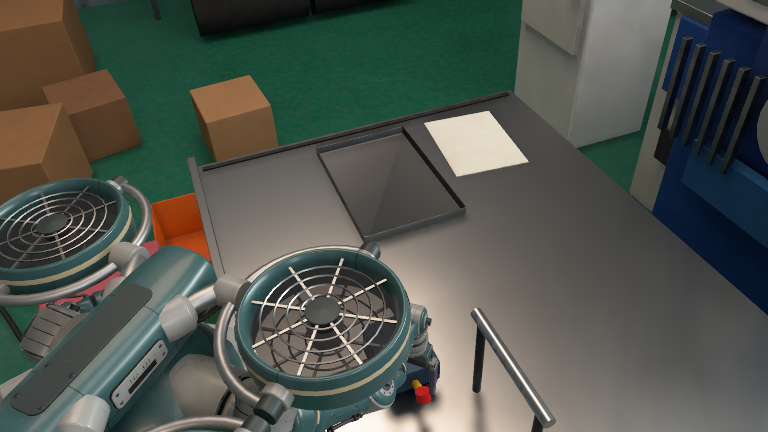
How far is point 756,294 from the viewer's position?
2.114m

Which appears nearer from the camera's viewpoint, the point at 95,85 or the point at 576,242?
the point at 576,242

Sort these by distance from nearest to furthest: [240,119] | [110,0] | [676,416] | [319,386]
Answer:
[319,386] < [676,416] < [240,119] < [110,0]

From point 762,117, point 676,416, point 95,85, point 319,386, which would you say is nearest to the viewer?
point 319,386

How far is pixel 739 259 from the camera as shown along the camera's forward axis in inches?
84.37

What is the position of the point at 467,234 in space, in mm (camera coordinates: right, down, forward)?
(267, 59, 1954)

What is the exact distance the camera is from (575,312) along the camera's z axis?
1690mm

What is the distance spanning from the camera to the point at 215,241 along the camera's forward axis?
192.7 cm

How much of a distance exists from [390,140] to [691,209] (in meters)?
1.167

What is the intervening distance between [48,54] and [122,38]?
1.305 metres

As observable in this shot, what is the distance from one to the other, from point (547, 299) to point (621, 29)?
2.159 meters

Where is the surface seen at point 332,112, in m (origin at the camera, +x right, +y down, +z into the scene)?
(-0.356, -0.715, 4.218)

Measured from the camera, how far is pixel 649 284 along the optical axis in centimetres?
175.5

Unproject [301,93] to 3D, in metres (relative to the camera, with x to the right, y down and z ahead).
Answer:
(-0.601, -0.892, 4.443)

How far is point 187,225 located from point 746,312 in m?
2.606

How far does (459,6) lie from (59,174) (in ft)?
12.194

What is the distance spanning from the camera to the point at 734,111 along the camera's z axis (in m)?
1.926

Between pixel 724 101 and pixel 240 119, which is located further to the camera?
pixel 240 119

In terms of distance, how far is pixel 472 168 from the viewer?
7.260 feet

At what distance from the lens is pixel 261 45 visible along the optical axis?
200.74 inches

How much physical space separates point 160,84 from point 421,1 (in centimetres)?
248.6

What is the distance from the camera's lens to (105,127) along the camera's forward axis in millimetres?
3822

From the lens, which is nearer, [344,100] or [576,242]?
[576,242]
